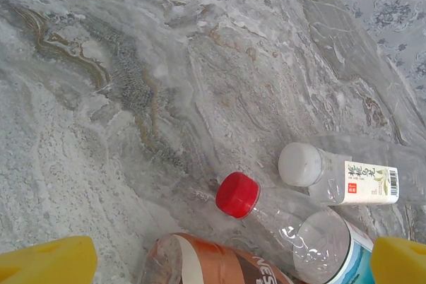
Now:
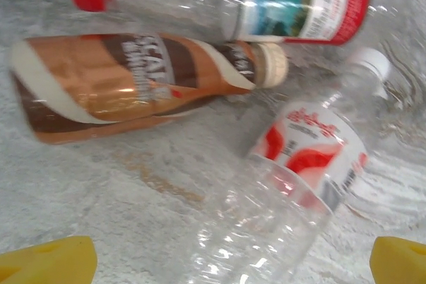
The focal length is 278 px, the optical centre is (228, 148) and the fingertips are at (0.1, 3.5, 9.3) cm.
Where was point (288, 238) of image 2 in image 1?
out of view
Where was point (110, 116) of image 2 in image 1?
out of view
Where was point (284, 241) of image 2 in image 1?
out of view
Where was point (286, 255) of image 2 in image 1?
out of view
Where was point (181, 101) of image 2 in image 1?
out of view
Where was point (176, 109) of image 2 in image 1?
out of view
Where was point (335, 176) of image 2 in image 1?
out of view
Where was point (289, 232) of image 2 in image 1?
out of view
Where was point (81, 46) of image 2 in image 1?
[229, 269]
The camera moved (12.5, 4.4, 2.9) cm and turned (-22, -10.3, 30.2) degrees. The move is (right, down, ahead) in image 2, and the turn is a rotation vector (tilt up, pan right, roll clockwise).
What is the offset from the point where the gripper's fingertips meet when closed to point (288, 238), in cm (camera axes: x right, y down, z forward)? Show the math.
Match in image 1: out of view, so can't triangulate
Estimated depth ≈ 17.7 cm
Right of the camera = (x - centre x) * depth / focal length = (288 - 228) * 17.7 / 278 = 3.8 cm
Down from the camera = (y - centre y) * depth / focal length = (238 - 148) * 17.7 / 278 = 5.7 cm
From the fingertips = (right, down, depth) - fingertips = (3.8, 5.7, 17.7) - (0.1, 3.5, 9.3) = (3.7, 2.2, 8.4) cm
Would closing now pinch that exact spot? no
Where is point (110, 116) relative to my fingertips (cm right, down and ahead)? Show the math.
Match in image 1: out of view, so can't triangulate
Estimated depth ≈ 14.8 cm
Right of the camera = (x - centre x) * depth / focal length = (110 - 228) * 14.8 / 278 = -6.3 cm
Down from the camera = (y - centre y) * depth / focal length = (116 - 148) * 14.8 / 278 = -1.7 cm
From the fingertips = (right, down, depth) - fingertips = (-6.3, -1.7, 14.8) - (0.1, 3.5, 9.3) = (-6.4, -5.2, 5.5) cm
Would closing now pinch that exact spot? no
